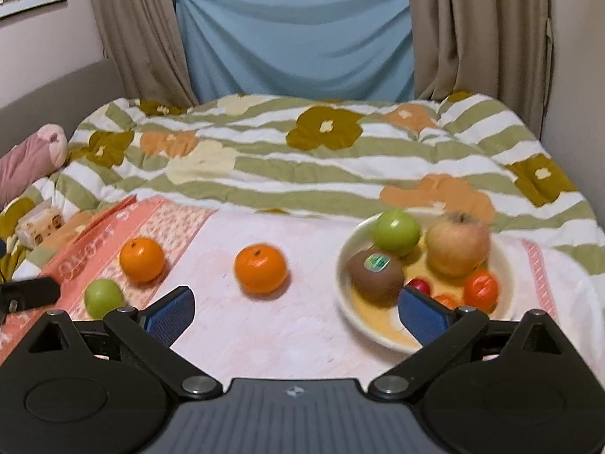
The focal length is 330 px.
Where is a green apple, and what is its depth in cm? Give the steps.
Position in the image: (394, 230)
Edge pixels: (375, 222), (418, 242)
Size in the image = √((418 - 375)² + (242 - 222)²) = 47 px
Actual size ≈ 5.3 cm
Distance from the camera = focal length × actual size / size in the image = 330 × 5.3 / 47 = 37.2 cm
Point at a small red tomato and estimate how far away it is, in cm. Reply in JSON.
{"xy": [480, 293], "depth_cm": 27.1}
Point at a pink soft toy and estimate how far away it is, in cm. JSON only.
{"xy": [32, 161], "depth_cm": 85.7}
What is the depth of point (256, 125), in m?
1.17
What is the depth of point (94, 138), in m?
1.13
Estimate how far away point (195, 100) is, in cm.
158.4
